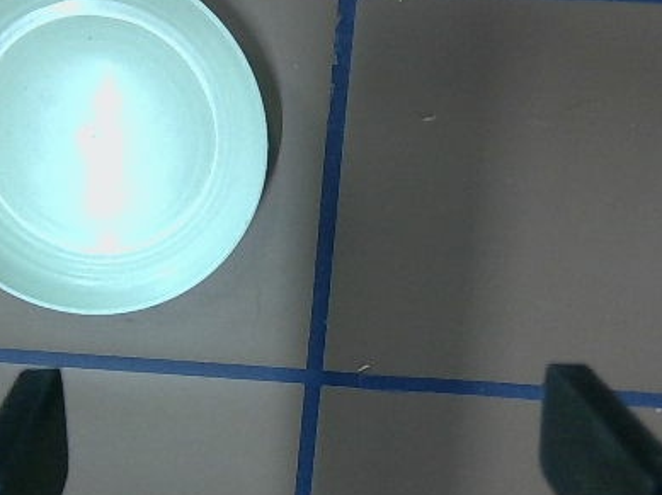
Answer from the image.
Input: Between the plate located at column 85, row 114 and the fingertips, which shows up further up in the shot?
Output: the plate located at column 85, row 114
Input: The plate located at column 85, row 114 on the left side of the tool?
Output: yes
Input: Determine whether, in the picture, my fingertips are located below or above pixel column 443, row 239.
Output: below
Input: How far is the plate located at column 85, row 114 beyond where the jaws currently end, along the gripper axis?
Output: 29 centimeters
